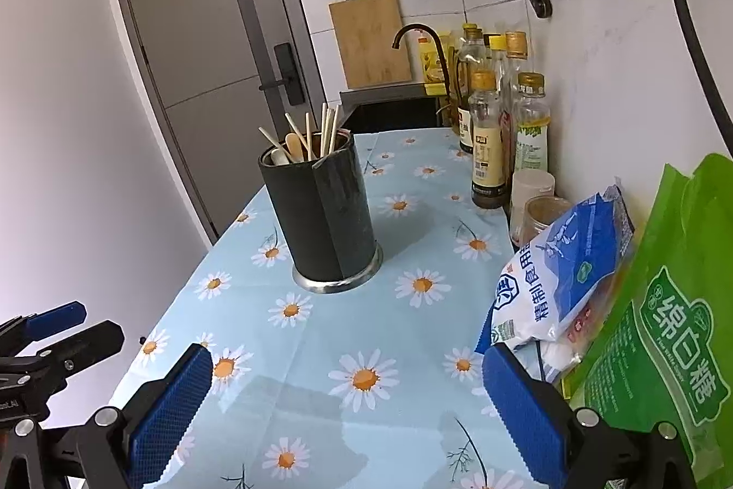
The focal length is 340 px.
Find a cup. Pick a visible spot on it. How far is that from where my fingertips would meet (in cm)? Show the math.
Where the fingertips would meet: at (348, 346), depth ~ 12.9 cm
Cup: at (320, 196), depth ~ 33.0 cm
Forward = object depth - fingertip depth = 33.0 - 12.9 = 20.1 cm
Right of the fingertips ~ -2.6 cm
Down from the fingertips ~ -9.4 cm
Straight-line distance = sqrt(forward**2 + right**2 + down**2) = sqrt(20.1**2 + (-2.6)**2 + (-9.4)**2) = 22.3 cm
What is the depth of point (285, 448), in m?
0.25
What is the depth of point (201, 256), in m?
1.96
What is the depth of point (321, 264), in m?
0.39
